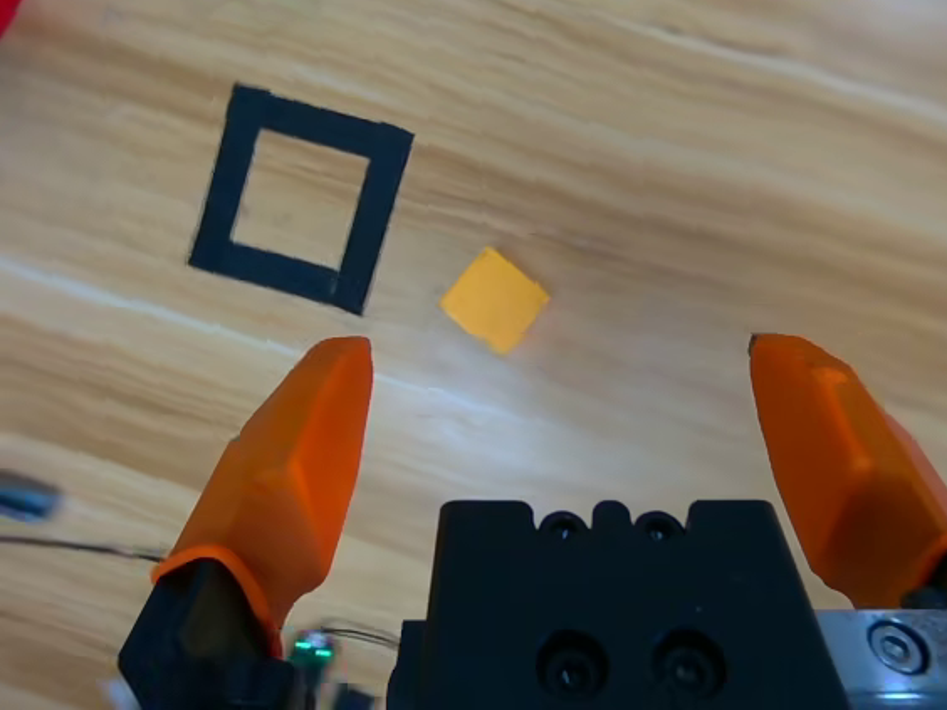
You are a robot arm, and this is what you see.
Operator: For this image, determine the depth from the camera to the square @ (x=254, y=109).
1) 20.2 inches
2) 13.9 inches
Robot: 2
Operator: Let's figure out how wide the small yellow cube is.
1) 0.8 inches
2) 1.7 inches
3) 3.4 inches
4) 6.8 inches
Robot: 2
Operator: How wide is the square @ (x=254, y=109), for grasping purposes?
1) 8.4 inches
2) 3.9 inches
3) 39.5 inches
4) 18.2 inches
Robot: 2
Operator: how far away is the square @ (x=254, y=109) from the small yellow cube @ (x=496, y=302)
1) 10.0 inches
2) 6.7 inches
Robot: 2
